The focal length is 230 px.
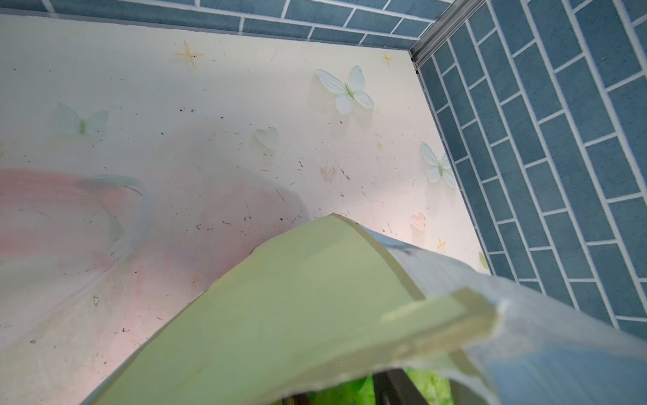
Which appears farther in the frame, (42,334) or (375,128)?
(375,128)

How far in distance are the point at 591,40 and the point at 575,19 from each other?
1.52 inches

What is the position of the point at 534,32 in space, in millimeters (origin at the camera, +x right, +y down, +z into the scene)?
(360, -270, 429)

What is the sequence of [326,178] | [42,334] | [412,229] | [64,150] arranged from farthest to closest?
[412,229] > [326,178] > [64,150] > [42,334]

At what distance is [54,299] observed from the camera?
0.639 feet

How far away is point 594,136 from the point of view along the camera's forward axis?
1.292 feet

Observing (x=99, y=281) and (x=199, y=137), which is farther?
(x=199, y=137)

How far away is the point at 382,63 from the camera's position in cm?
50.0

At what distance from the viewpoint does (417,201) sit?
45.3 centimetres

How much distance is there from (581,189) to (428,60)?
0.386 m

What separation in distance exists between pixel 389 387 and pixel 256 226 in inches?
9.83

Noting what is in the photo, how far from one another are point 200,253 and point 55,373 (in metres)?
0.142

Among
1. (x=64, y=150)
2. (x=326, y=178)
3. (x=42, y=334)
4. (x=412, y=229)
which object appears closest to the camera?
(x=42, y=334)

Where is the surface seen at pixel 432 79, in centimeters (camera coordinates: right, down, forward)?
(25.8, -27.0, 58.2)

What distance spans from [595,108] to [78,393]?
0.729 m

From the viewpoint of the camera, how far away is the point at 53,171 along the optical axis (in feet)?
0.713

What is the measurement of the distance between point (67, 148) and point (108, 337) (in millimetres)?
175

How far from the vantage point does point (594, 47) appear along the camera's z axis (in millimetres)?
381

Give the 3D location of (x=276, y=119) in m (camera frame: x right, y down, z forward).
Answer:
(-0.070, -0.111, 0.347)

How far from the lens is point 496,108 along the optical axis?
49.2cm

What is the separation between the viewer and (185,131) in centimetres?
28.3

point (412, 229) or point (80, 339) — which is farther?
point (412, 229)

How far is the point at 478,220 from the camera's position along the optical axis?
1.837ft
